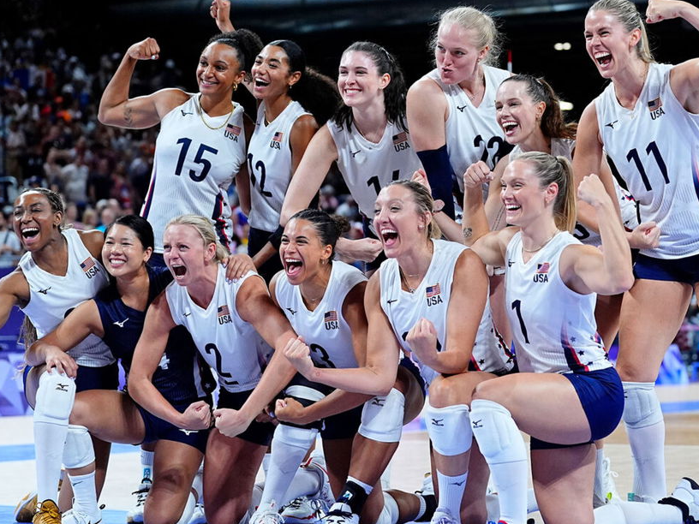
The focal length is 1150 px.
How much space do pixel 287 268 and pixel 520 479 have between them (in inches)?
57.8

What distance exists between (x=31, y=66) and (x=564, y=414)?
17990 millimetres

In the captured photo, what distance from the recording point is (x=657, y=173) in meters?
4.98

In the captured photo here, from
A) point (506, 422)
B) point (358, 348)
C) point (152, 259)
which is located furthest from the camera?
point (152, 259)

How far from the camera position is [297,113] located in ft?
20.2

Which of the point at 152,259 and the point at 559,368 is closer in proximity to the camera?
the point at 559,368

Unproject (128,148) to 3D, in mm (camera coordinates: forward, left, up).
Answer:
(20728, 3937, 2021)

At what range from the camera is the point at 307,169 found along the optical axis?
584 cm

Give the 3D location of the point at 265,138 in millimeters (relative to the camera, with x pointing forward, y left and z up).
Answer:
(6163, 444, 660)

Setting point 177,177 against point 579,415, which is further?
point 177,177

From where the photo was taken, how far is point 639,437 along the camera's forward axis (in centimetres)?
506

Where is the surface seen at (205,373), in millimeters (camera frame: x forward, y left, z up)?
(5940, 738, -573)

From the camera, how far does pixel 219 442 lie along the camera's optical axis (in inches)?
220

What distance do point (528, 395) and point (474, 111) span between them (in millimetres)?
1748

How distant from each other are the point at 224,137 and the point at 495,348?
6.90 feet

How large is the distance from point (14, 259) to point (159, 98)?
8397 millimetres

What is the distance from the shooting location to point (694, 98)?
486 cm

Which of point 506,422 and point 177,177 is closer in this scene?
point 506,422

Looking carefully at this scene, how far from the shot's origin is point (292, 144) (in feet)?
20.0

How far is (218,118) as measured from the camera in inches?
250

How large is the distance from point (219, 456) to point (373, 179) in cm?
161

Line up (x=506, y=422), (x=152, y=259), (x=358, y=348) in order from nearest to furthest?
1. (x=506, y=422)
2. (x=358, y=348)
3. (x=152, y=259)

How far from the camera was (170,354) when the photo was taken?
582cm
